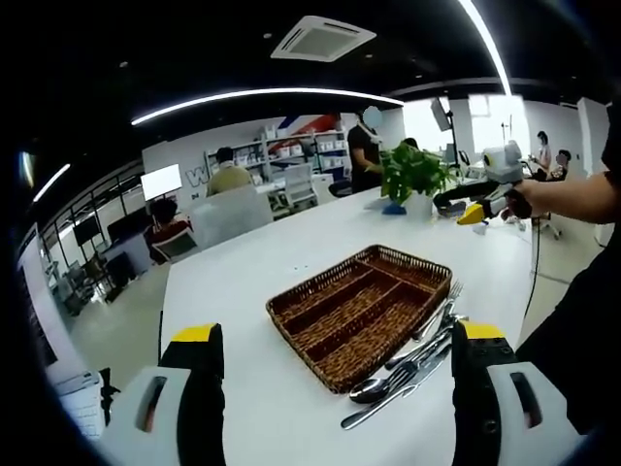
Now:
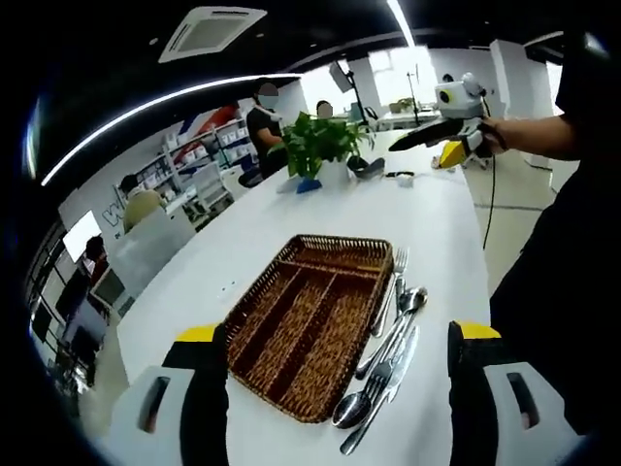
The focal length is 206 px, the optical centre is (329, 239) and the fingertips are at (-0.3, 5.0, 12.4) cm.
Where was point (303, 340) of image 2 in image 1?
[353, 324]
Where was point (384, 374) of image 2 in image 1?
[409, 371]
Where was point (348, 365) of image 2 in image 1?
[382, 354]
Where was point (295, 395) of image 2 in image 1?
[327, 365]
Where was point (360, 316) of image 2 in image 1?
[408, 320]
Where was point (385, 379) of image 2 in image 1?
[409, 375]
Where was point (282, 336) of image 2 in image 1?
[337, 317]
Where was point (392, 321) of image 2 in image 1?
[433, 333]
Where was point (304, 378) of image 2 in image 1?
[341, 353]
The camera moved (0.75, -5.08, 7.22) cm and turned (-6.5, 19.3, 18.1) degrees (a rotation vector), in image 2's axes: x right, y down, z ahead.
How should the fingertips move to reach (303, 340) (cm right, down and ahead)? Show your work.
Same point in image 1: (353, 324)
Lens distortion: too large to triangulate
Estimated depth ≈ 29.4 cm
Right of the camera ≈ -4.2 cm
Down from the camera ≈ 15.9 cm
From the fingertips = (right, down, depth) - fingertips = (-4.2, 15.9, 29.4) - (-0.3, 5.0, 12.4) = (-3.9, 10.9, 17.0) cm
Would closing now pinch that exact spot? no
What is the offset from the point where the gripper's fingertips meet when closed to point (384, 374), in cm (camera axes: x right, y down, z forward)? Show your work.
Same point in image 1: (409, 371)
Lens distortion: too large to triangulate
Estimated depth ≈ 23.7 cm
Right of the camera ≈ 7.7 cm
Down from the camera ≈ 19.0 cm
From the fingertips = (right, down, depth) - fingertips = (7.7, 19.0, 23.7) - (-0.3, 5.0, 12.4) = (8.0, 14.0, 11.3) cm
Would closing now pinch that exact spot? no
